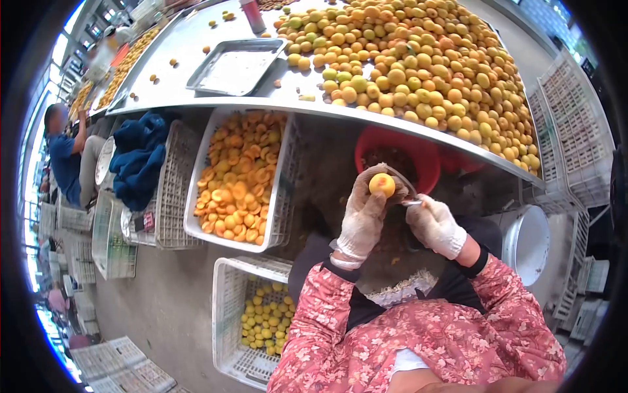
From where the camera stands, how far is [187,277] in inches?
31.05

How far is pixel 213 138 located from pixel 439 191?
1007mm

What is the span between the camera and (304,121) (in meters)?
0.845

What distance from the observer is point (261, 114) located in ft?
2.328

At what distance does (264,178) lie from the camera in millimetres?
626

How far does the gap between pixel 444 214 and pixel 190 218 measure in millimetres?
754

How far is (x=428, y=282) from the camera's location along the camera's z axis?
0.561 meters

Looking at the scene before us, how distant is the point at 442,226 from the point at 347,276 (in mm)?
180

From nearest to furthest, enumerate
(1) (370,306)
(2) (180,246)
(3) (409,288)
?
(1) (370,306) < (3) (409,288) < (2) (180,246)

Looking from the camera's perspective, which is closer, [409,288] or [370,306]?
[370,306]

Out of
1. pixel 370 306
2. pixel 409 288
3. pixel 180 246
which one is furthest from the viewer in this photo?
pixel 180 246

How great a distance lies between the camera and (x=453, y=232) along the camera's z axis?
25.7cm

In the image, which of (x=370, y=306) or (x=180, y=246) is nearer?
(x=370, y=306)

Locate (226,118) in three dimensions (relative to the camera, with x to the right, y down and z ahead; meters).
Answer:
(-0.387, -0.317, 0.706)

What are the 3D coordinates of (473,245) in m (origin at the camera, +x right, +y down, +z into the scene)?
(0.249, 0.080, 0.252)

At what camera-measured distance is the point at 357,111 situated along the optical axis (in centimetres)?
43.2

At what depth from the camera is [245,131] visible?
27.36 inches

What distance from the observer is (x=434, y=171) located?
605mm

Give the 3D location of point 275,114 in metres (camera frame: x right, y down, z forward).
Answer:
(-0.175, -0.310, 0.709)

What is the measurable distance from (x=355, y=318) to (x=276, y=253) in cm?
50.9

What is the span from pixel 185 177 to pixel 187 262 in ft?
1.459

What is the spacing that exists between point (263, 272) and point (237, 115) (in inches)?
23.36
